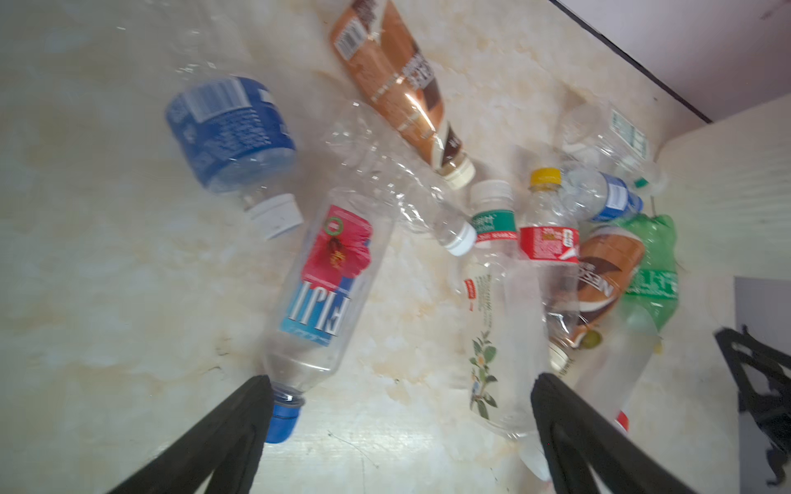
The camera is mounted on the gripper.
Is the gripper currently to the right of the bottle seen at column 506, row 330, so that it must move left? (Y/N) N
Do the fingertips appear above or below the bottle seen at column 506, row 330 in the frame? The fingertips appear below the bottle seen at column 506, row 330 in the frame.
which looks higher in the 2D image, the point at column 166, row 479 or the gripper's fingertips The gripper's fingertips are higher in the 2D image.
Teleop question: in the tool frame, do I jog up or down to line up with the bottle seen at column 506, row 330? You'd move down.
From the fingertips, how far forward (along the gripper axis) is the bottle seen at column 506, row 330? The bottle seen at column 506, row 330: 10.8 centimetres.
